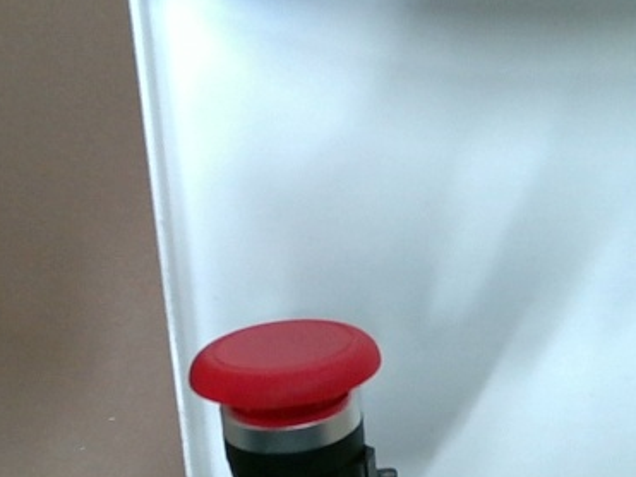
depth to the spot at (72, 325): 12.8 inches
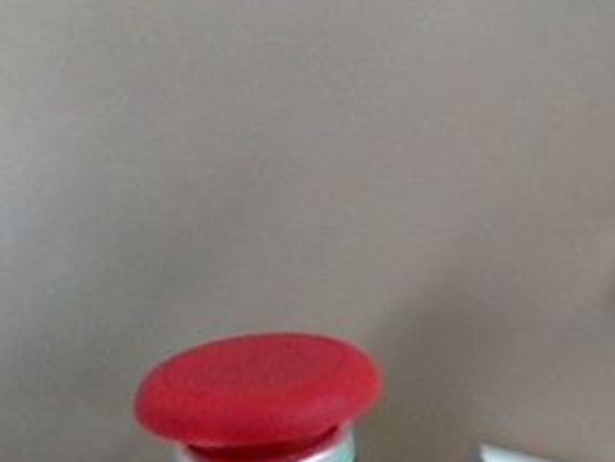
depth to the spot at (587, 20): 15.2 inches
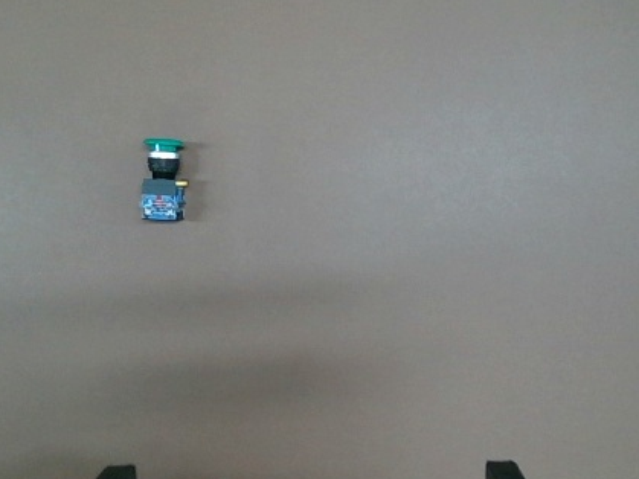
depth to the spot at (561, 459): 22.8 inches
